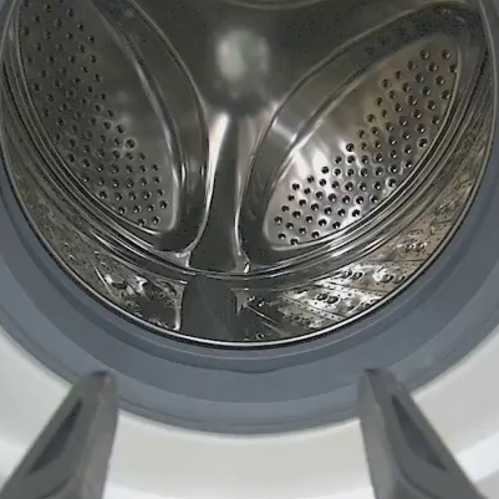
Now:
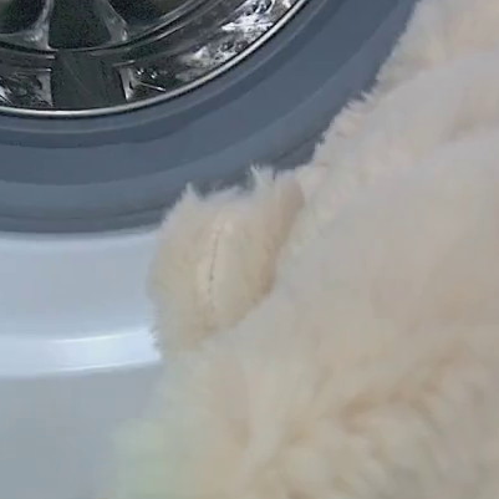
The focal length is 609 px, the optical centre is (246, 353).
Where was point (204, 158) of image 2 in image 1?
[290, 401]
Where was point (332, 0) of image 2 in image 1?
[393, 313]
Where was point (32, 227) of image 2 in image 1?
[158, 417]
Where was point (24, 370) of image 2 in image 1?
out of view
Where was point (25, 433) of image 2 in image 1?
out of view
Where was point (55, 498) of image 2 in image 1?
out of view
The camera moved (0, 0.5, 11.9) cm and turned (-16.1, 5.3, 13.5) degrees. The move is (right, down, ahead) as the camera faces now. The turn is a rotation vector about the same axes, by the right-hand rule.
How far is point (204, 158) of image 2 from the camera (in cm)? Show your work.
Match in image 1: (290, 401)
Lens distortion: small
With the camera's turn undone = (290, 401) rotated by (16.1, -5.3, -13.5) degrees = (224, 224)
Parallax in y = 224 - 158 = 66 px
Pixels from centre = 224 - 353 = -129 px
Depth = (focal length · move down - pixels from centre · move ahead) / parallax = (609 · 0.5 - (-129) · 11.9) / 66 = (304.5 - (-1535.1)) / 66 = 1839.6 / 66 = 27.9 cm
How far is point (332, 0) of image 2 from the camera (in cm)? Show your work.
Match in image 1: (393, 313)
Lens distortion: too large to triangulate
Depth by eye ≈ 28.8 cm
